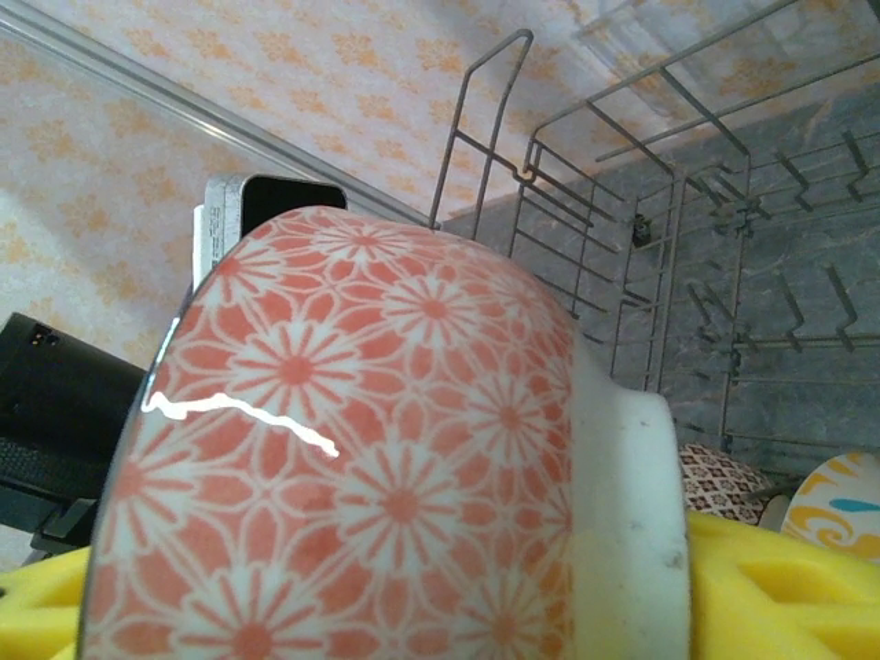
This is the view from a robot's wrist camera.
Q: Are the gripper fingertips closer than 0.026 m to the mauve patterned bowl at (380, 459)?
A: No.
